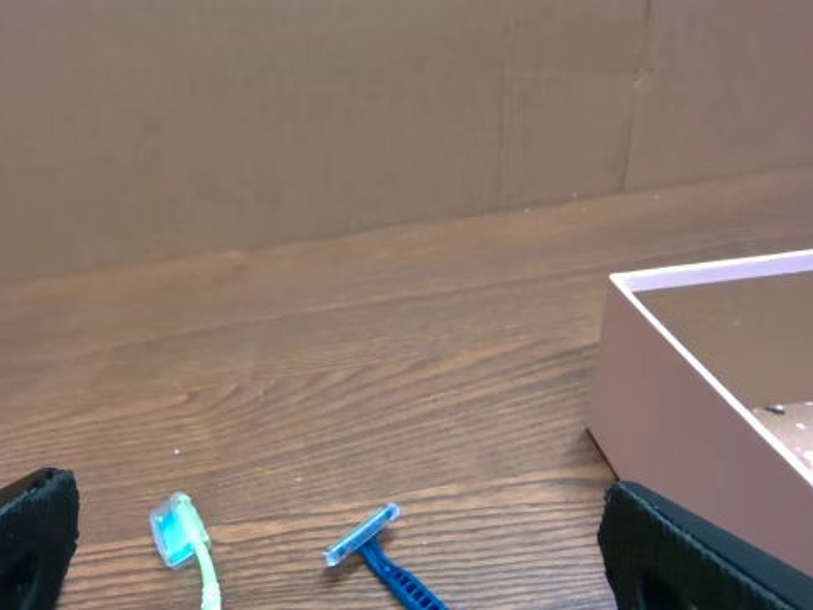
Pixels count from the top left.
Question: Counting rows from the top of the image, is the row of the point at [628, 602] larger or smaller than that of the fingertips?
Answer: larger

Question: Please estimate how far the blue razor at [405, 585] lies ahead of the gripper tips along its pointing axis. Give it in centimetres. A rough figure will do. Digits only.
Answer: 10

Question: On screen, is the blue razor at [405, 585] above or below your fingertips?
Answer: below

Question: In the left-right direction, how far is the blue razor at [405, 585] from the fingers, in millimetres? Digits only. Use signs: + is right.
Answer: 32

